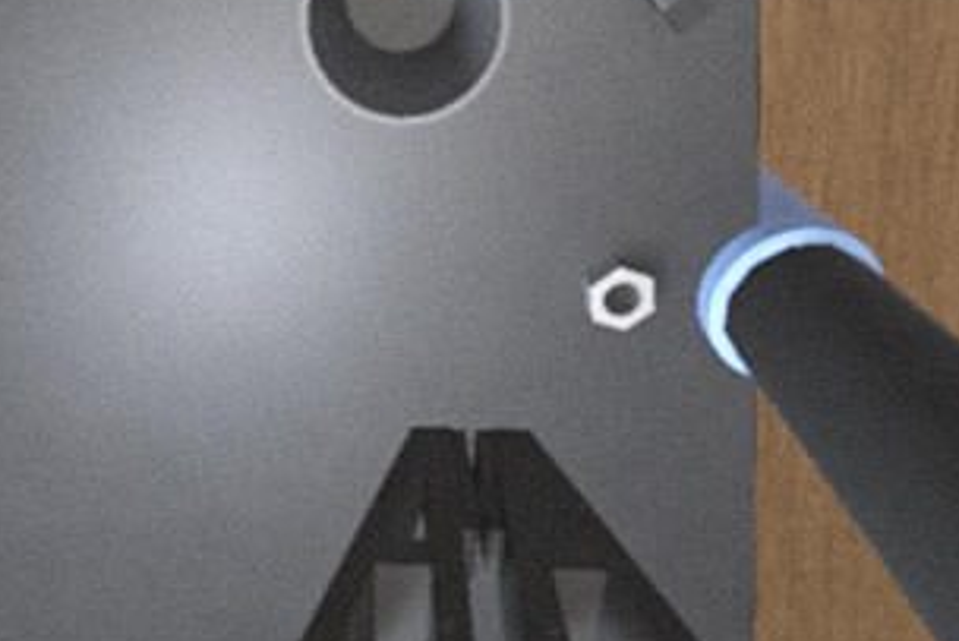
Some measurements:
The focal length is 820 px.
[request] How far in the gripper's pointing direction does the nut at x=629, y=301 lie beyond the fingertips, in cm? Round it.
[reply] 31 centimetres
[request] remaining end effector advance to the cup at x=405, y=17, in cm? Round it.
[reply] 31 centimetres
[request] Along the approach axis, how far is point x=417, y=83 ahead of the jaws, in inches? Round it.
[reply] 11 inches
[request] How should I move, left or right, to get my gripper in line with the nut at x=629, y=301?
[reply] right
